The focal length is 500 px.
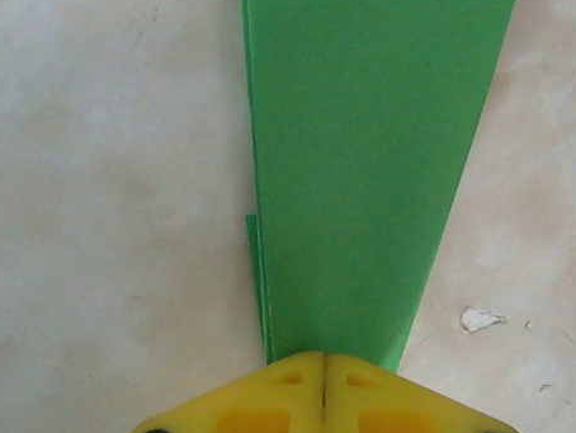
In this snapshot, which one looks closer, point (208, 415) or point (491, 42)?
point (208, 415)

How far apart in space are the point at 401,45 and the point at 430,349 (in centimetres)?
6.2

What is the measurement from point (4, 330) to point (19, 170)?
0.025 m

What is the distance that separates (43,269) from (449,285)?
0.076 meters

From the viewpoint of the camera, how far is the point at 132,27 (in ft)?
0.256

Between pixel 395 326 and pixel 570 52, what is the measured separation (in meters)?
0.071

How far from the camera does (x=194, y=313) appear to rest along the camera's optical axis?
0.288 feet

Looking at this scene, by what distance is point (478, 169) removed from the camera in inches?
3.98

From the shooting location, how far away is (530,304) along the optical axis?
11.1 centimetres

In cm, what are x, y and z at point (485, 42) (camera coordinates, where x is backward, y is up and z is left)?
(-9.4, 3.4, -3.9)

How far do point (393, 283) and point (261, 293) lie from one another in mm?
26

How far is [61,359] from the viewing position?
0.271 feet

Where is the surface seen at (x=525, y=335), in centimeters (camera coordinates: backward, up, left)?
(-11.2, -2.7, -5.5)

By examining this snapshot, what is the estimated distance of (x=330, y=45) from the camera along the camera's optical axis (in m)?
0.083

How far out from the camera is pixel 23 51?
0.243 feet

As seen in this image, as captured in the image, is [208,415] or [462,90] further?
[462,90]

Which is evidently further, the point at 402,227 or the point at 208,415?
the point at 402,227

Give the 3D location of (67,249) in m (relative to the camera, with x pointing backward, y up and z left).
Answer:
(-0.080, -0.005, 0.034)

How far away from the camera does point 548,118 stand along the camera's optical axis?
0.105 metres

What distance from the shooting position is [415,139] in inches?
3.60

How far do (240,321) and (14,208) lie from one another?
4.0 centimetres
